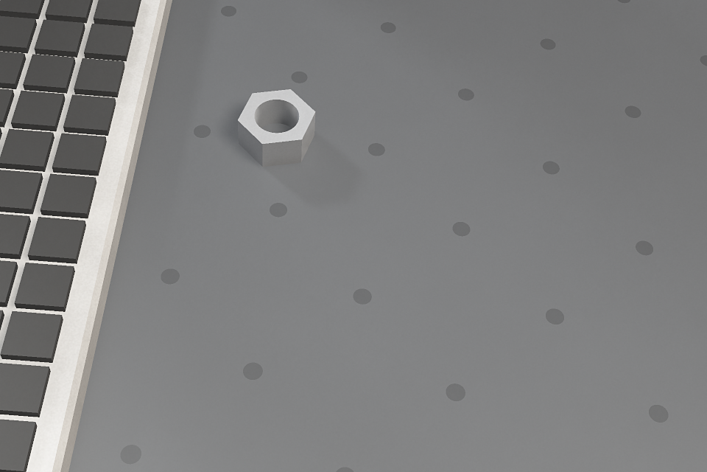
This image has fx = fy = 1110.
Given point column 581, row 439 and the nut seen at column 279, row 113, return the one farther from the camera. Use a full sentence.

Of point column 581, row 439 and the nut seen at column 279, row 113, the one farther from the camera is the nut seen at column 279, row 113.

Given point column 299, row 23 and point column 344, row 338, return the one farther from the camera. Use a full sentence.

Of point column 299, row 23 and point column 344, row 338, the one farther from the camera is point column 299, row 23.

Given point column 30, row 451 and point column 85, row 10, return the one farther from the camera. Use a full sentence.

Of point column 30, row 451 and point column 85, row 10, the one farther from the camera is point column 85, row 10.

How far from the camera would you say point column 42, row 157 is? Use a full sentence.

Point column 42, row 157 is at a depth of 15.6 inches.

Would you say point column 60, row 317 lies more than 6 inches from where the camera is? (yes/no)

yes

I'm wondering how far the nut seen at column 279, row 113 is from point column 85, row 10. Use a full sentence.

The 3D distance between point column 85, row 10 and the nut seen at column 279, row 113 comes to 3.5 inches.

